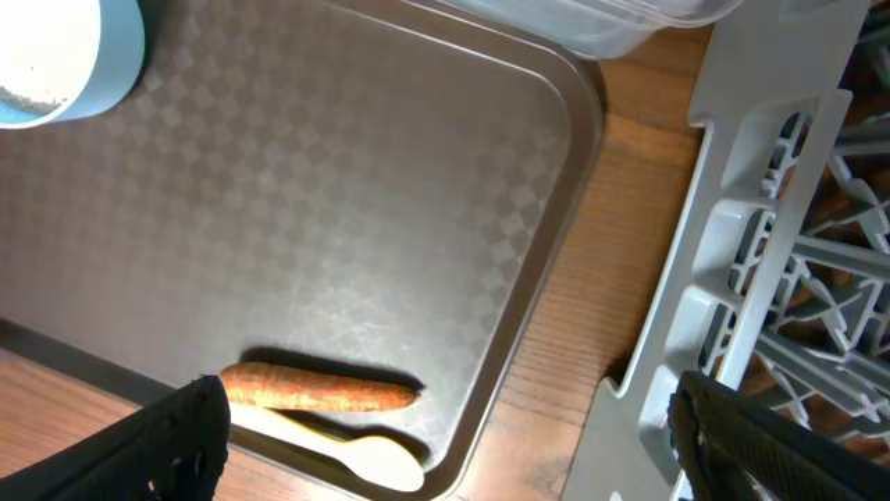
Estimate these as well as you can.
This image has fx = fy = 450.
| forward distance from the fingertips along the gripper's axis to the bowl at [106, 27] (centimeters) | 18.4 |
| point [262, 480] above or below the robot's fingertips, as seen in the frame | below |
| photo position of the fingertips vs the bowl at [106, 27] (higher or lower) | lower |
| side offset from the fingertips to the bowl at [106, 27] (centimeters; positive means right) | -17.4 |
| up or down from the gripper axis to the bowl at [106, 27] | up |
